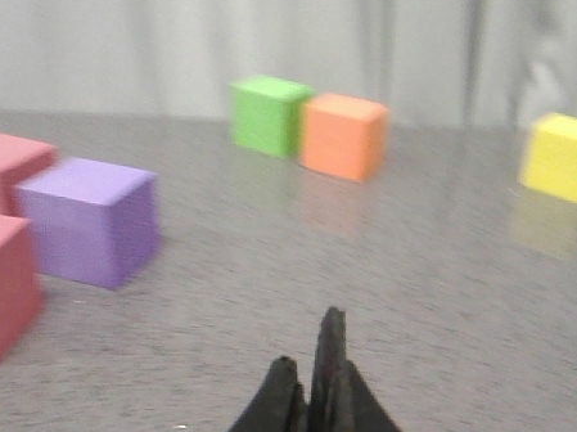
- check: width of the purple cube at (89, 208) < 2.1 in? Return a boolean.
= False
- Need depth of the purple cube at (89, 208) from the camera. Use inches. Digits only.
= 15.1
